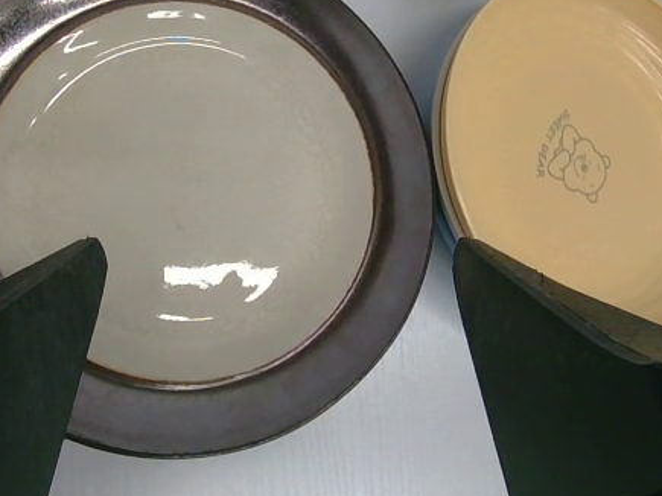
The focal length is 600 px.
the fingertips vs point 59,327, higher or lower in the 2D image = higher
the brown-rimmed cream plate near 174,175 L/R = left
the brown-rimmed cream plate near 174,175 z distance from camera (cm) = 26.9
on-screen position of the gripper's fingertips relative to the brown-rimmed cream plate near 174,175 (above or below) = below
